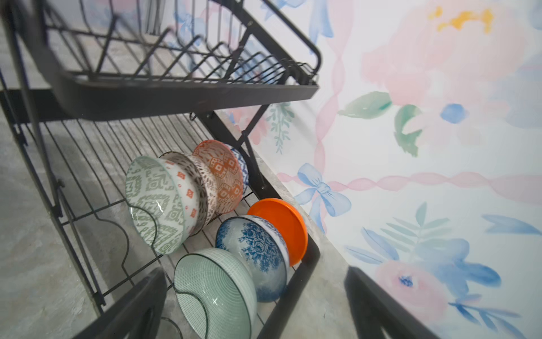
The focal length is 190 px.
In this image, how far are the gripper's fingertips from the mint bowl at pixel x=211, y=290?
20.3 cm
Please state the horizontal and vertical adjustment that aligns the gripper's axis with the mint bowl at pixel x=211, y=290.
left 6.0 cm, down 16.6 cm
